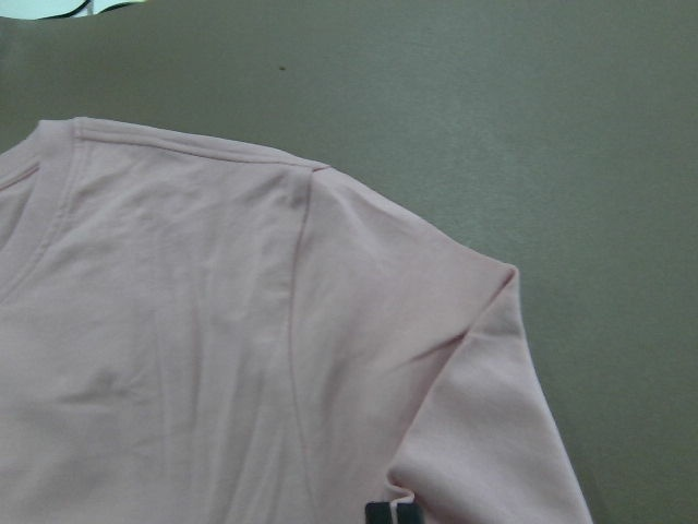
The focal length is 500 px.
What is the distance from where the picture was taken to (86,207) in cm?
23.9

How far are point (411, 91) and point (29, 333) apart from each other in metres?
0.202

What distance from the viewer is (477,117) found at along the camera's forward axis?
229 mm

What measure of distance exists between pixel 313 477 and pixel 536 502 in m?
0.073

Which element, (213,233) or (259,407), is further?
(213,233)

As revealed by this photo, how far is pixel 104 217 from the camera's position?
235 mm

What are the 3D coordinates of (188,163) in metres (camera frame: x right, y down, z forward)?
(-0.078, -0.046, 0.241)

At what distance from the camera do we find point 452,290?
7.76 inches

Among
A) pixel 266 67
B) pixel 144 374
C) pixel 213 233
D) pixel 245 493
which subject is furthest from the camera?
pixel 266 67

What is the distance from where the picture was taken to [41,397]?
20.4cm

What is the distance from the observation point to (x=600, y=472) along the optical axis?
167mm

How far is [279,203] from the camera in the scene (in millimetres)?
224

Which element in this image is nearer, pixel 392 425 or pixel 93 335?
pixel 392 425

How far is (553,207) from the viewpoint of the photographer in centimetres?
20.6

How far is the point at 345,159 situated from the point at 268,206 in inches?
1.61

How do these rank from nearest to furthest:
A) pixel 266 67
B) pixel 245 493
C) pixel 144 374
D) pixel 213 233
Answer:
pixel 245 493
pixel 144 374
pixel 213 233
pixel 266 67

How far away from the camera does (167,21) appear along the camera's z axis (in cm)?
28.3

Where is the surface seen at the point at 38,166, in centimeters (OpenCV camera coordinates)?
(-15.7, -4.7, 25.4)

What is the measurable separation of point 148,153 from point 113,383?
0.111 metres

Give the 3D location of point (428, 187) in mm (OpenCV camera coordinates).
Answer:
(34, -32, 218)

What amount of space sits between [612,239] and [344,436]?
128 mm

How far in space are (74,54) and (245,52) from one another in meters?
0.102

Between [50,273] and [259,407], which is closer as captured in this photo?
[259,407]
